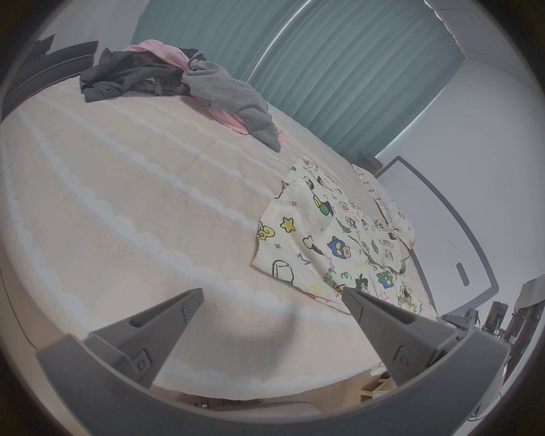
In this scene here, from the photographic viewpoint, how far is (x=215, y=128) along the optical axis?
0.28 meters

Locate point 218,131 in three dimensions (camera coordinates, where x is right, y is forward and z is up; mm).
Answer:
(-113, 272, 183)

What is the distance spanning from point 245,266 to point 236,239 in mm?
29

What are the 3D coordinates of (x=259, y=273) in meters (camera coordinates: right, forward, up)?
(-0.012, 0.139, -0.055)

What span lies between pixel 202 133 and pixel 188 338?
0.30 m

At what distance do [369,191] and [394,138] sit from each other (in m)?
1.18

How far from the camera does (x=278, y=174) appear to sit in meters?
0.29

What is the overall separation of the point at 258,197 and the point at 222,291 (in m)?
0.14

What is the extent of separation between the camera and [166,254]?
101 millimetres

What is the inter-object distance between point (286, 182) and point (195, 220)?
0.18 metres

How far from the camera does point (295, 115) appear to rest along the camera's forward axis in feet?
4.23

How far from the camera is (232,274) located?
12.4 centimetres

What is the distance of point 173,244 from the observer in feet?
0.36

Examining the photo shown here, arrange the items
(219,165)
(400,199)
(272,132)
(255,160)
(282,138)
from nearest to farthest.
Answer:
(219,165) < (255,160) < (272,132) < (282,138) < (400,199)

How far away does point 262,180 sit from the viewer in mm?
244

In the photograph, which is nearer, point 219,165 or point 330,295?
point 330,295

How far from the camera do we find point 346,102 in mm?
1133

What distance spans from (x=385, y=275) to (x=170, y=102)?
655 millimetres

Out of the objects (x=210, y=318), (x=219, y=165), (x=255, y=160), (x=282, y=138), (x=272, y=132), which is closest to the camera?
(x=210, y=318)

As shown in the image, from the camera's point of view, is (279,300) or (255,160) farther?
(255,160)

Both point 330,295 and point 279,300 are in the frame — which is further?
point 330,295

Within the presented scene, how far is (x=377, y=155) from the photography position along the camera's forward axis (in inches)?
57.07

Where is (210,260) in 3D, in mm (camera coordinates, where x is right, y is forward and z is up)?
(-53, 121, -37)
